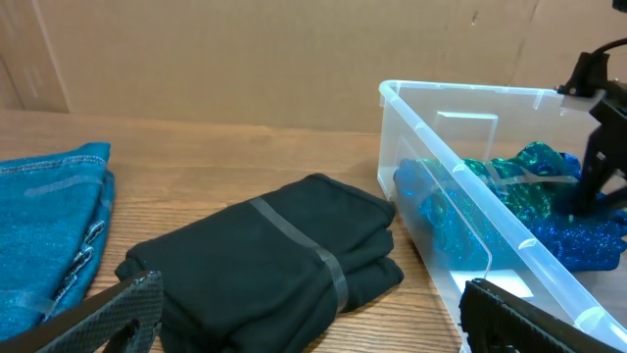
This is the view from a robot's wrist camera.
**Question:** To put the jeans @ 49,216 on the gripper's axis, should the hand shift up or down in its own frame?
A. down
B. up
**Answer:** A

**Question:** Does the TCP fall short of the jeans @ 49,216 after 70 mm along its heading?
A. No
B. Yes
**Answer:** B

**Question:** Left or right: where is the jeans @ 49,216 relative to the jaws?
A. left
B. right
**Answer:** A

